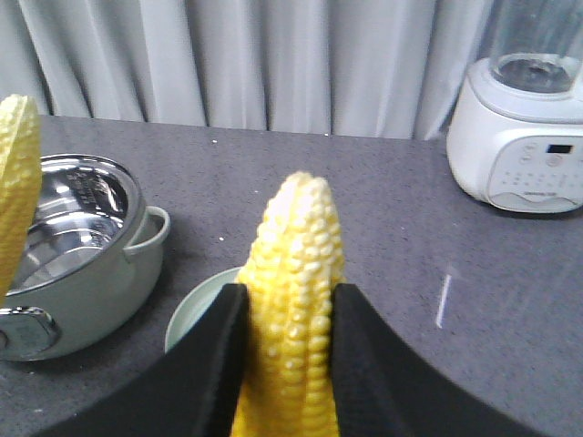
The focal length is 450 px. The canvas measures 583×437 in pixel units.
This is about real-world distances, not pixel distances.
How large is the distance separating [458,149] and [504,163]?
0.107 metres

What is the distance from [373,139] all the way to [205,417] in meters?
0.806

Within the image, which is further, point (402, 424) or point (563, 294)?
point (563, 294)

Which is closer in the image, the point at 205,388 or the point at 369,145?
the point at 205,388

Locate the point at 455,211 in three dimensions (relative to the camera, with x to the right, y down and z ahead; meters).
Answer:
(0.242, 0.008, 0.676)

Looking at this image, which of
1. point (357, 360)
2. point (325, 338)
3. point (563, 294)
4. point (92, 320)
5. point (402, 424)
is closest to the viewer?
point (402, 424)

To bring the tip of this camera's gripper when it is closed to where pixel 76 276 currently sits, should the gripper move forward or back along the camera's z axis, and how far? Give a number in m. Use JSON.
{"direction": "forward", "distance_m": 0.286}

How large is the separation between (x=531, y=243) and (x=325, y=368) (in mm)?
601

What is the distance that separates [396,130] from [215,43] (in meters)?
0.358

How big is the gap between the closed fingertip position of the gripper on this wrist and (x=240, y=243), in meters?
0.527

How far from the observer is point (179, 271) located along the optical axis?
23.81 inches

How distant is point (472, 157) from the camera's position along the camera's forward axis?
655mm

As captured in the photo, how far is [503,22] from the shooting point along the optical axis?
2.162 ft

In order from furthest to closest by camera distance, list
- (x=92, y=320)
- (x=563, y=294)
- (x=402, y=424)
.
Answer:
(x=563, y=294) > (x=92, y=320) > (x=402, y=424)

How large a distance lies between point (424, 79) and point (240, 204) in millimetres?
357

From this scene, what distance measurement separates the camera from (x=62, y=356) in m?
0.507

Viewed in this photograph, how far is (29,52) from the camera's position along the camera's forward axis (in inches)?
34.41

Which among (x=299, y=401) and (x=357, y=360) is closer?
(x=357, y=360)

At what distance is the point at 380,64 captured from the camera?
2.404 feet

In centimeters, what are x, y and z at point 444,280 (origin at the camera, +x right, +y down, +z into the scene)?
(19.3, 9.5, 57.9)

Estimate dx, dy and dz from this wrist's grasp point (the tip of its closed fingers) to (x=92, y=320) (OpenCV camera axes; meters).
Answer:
(-0.200, 0.085, 0.336)

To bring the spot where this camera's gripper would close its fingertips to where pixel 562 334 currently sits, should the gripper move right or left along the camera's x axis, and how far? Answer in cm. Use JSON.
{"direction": "right", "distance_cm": 30.4}

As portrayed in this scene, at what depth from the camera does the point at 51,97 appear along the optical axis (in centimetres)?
90.4

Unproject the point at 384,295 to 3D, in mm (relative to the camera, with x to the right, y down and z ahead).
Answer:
(115, 111, 563)

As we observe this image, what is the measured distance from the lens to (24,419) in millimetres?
449

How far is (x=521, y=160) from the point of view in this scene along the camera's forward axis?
1.969ft

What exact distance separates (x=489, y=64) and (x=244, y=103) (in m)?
0.421
